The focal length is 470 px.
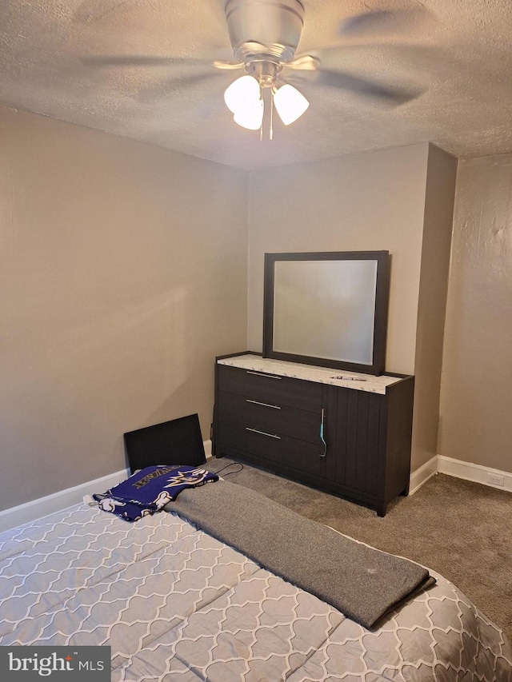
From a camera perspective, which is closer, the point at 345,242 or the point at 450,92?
the point at 450,92

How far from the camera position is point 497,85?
209 cm

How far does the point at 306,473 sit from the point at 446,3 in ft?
9.03

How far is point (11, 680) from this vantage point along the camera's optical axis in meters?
1.25

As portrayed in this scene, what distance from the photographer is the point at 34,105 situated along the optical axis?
2488 mm

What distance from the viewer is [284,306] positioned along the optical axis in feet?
12.4

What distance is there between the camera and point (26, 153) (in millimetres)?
2605

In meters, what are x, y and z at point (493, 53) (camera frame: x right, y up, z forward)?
(0.90, 1.09, 1.79)

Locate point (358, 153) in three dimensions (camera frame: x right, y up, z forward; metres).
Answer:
(0.72, 1.32, 3.29)

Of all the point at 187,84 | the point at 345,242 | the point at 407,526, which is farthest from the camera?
the point at 345,242

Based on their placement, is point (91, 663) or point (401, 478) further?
point (401, 478)

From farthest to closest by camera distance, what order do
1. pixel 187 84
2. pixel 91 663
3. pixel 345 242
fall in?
pixel 345 242, pixel 187 84, pixel 91 663

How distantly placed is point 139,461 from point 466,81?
2904 mm

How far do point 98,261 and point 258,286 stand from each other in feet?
4.77

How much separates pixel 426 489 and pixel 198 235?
8.31 feet

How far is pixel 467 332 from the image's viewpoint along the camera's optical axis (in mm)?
3482

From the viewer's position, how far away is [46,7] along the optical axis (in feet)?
5.04

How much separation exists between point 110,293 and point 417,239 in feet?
6.77

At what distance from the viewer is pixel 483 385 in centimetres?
345

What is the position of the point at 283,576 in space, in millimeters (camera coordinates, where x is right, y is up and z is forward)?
(98, -838, 1672)

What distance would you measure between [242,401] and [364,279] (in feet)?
4.28

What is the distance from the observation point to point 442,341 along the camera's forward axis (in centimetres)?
357

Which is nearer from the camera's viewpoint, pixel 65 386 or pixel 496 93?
pixel 496 93
